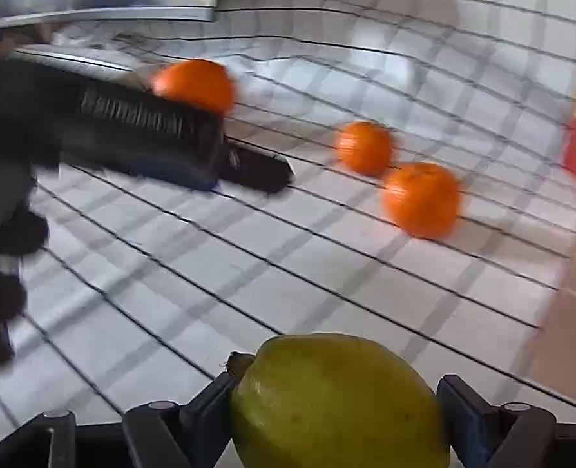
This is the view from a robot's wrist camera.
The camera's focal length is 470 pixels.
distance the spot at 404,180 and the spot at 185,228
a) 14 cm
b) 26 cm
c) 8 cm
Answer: a
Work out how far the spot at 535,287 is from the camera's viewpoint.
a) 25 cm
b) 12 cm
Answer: a
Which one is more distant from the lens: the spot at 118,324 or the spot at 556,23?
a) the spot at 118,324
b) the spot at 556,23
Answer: b
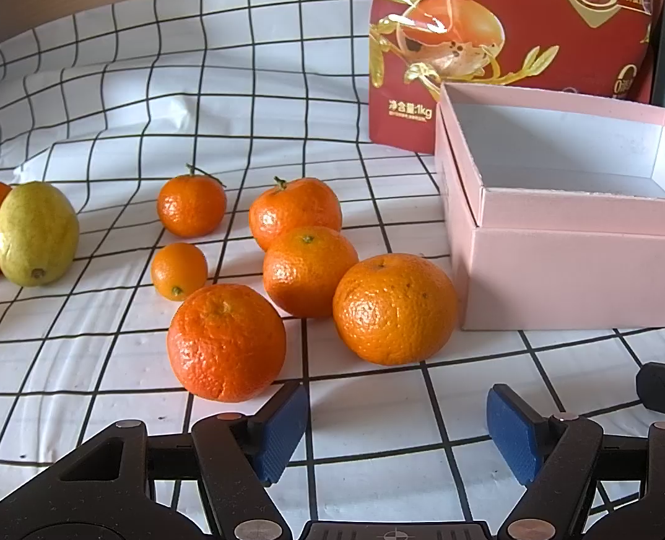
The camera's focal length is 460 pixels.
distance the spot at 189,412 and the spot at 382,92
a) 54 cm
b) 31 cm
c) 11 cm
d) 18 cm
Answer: b
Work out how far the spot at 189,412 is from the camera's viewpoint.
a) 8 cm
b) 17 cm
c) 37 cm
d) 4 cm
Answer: b
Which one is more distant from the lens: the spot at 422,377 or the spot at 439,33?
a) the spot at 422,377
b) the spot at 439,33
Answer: b
